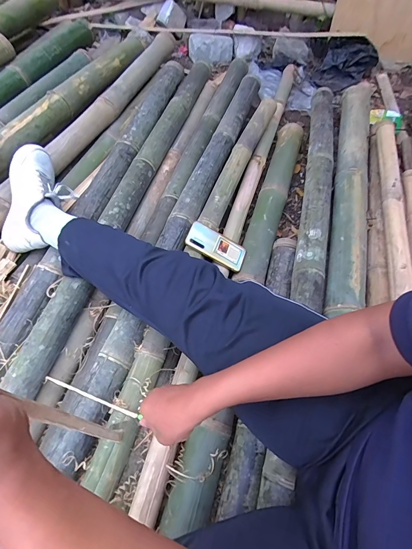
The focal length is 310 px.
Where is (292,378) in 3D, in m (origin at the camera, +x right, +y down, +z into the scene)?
(0.105, 0.126, 0.368)

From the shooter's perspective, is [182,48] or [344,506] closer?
[344,506]

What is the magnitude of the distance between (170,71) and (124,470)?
1257mm

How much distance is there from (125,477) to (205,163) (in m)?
0.791

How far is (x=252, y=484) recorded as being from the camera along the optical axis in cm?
56.0

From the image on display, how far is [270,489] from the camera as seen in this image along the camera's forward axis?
50.2 centimetres

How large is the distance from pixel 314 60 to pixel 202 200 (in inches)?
41.77

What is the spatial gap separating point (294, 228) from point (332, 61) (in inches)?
36.69

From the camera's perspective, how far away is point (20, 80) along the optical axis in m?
1.100

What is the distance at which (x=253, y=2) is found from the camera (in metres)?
1.455

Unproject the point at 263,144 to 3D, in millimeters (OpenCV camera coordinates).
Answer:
(192, -439, 1027)

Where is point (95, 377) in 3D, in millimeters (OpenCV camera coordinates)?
(-218, 204, 601)

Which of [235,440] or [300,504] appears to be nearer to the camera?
[300,504]

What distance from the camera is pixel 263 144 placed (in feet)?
3.390

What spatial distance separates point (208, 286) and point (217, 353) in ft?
0.361

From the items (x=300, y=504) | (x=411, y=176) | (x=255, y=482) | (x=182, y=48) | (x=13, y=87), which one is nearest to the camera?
(x=300, y=504)

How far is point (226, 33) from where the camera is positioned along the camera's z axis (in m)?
1.420

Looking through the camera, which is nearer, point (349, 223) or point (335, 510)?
point (335, 510)

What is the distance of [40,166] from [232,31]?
1.191 meters

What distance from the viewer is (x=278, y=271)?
770mm

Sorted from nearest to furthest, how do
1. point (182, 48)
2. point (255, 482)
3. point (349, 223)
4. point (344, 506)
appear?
point (344, 506) → point (255, 482) → point (349, 223) → point (182, 48)

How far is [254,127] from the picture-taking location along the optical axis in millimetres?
992

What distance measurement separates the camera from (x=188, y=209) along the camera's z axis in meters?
0.815
